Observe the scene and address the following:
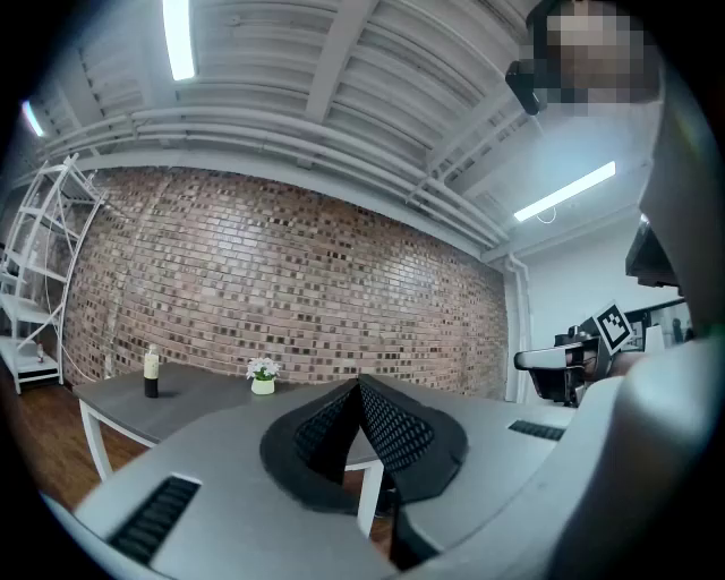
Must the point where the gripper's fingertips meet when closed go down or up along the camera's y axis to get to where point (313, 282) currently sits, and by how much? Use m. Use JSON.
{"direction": "up", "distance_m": 0.096}

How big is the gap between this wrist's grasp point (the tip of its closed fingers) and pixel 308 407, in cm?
5.3

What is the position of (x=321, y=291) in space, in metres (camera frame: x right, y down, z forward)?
(-0.317, 0.028, 1.302)

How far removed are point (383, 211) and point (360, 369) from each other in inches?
62.02

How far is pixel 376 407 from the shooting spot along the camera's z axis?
82mm

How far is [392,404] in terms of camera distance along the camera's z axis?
2.79 inches

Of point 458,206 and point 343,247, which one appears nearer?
point 343,247

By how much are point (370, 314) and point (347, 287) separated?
0.306 metres

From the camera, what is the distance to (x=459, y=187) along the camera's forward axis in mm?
1658

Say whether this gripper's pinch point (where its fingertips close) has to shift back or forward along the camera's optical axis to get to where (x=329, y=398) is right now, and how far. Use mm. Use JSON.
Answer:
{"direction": "back", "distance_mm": 31}

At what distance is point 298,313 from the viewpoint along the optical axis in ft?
3.936

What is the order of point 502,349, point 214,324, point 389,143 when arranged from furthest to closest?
point 502,349 → point 389,143 → point 214,324

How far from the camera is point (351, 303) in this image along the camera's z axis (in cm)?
138.5

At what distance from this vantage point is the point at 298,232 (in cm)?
132.6

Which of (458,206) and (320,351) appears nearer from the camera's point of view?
(320,351)

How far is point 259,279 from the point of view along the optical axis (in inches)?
44.71

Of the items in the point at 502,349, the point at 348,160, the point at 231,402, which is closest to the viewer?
the point at 231,402

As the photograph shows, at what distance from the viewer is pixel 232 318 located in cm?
100.4

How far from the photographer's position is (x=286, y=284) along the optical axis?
120.6cm

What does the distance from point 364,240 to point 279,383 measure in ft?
4.473

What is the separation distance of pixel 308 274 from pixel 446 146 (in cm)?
166.1

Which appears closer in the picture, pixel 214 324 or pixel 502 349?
pixel 214 324

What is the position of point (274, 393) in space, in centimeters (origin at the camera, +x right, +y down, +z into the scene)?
(-50.4, 61.1, 83.1)

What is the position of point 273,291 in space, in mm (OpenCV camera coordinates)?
(-642, 26, 1158)

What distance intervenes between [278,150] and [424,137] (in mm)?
1371

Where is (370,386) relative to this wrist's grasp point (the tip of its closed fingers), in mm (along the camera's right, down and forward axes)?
(-3, 5, -17)

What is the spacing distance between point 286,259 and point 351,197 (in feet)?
3.049
